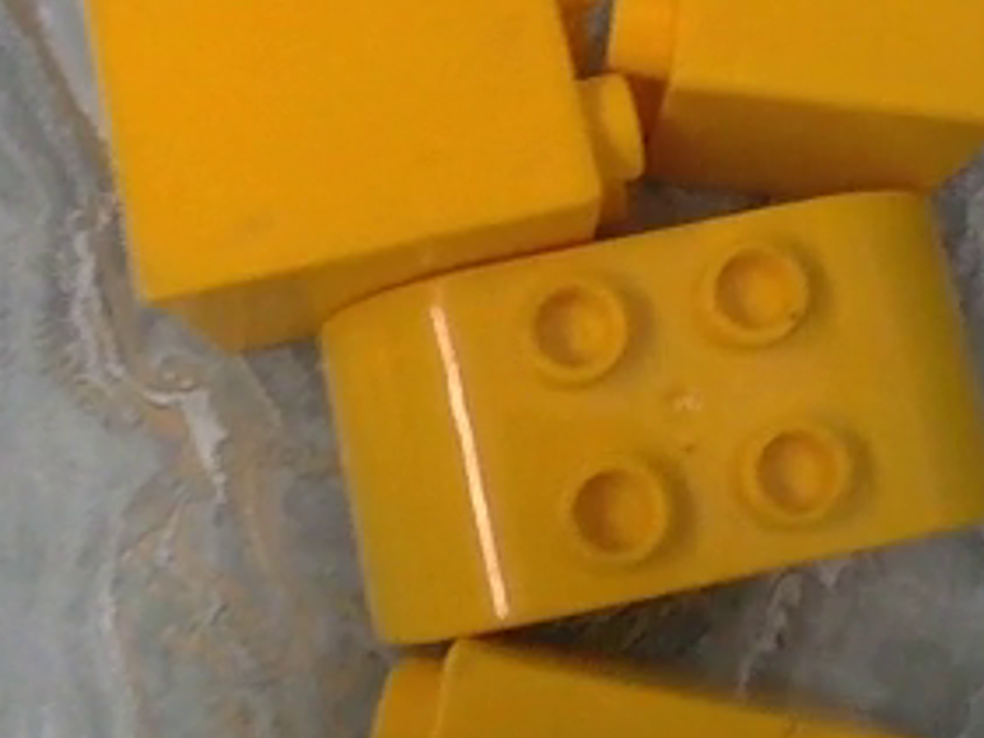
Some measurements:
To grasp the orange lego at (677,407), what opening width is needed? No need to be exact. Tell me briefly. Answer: 3 cm wide.
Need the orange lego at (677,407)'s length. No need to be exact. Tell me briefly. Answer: 6 cm or so.
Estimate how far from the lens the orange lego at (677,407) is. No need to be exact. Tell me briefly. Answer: Close to 12 cm.
